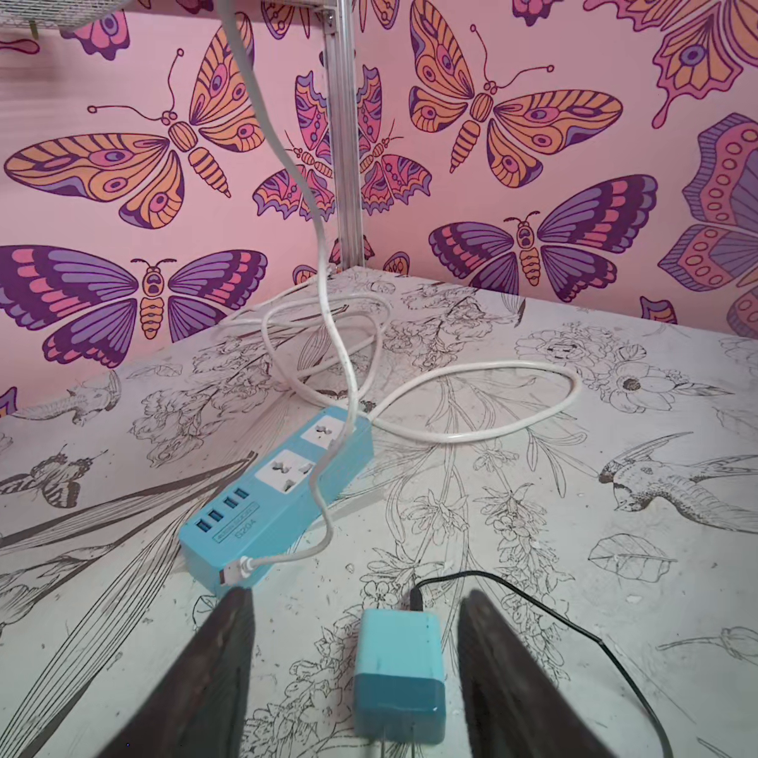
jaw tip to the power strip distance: 191 mm
